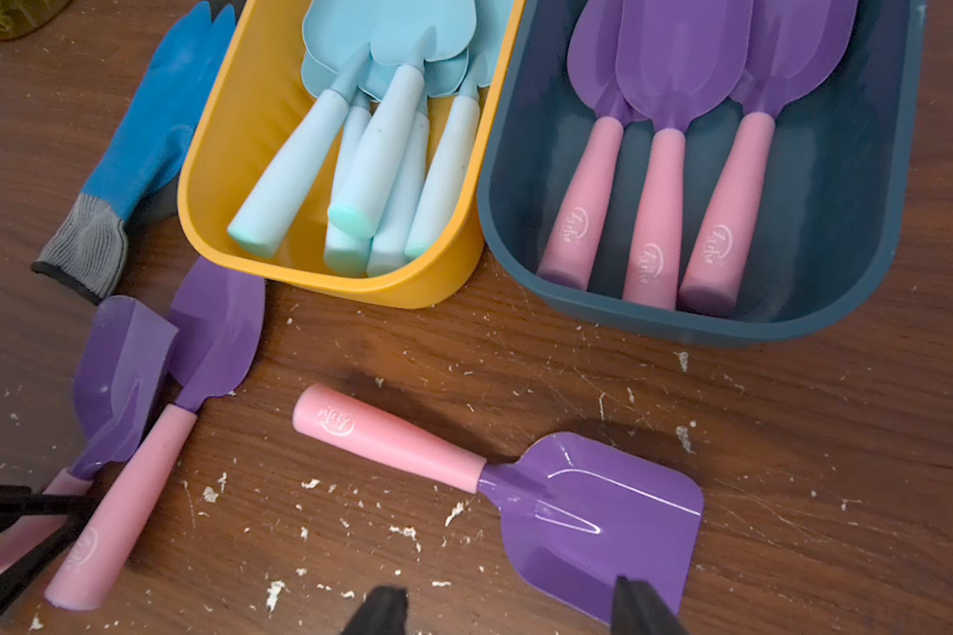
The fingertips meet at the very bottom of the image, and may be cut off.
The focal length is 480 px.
How far is the yellow plastic tub at pixel (242,127) from the end effector fingertips (inches)? Answer in a sentence. The yellow plastic tub at pixel (242,127) sits 11.4 inches from the gripper's fingertips.
Distance from the end of the fingers to the dark teal plastic tub at pixel (863,203), please. Measure in inches. Answer in a sentence. The separation between the fingertips and the dark teal plastic tub at pixel (863,203) measures 8.7 inches.
